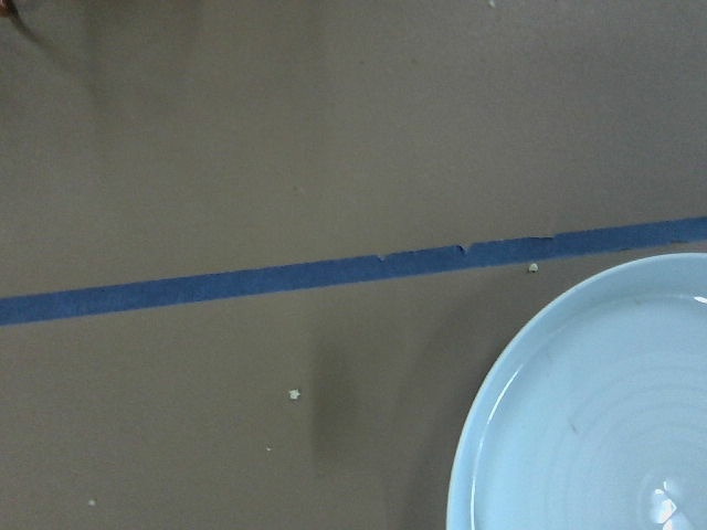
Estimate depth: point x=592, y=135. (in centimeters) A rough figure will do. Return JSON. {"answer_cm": 21}
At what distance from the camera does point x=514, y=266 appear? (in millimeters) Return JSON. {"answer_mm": 198}
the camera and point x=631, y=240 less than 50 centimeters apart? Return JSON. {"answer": true}
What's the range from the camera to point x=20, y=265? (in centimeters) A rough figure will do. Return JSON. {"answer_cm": 18}
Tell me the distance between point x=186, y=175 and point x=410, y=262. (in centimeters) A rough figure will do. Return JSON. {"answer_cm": 9}
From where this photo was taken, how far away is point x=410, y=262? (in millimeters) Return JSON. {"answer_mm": 195}
